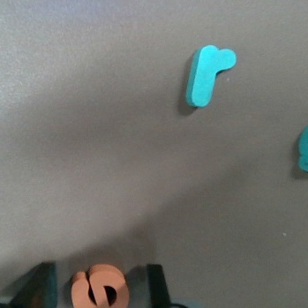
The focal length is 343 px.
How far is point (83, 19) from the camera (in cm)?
13.9
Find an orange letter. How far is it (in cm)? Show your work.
Pixel: (99, 293)
Endpoints: (71, 301), (128, 287)
Apparent size = sqrt((128 - 71)^2 + (301 - 287)^2) = 59 px
Real size: about 2.6 cm
Distance = focal length * real size / apparent size = 343 * 2.6 / 59 = 15.1 cm
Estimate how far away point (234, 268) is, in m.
0.167
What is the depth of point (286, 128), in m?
0.159
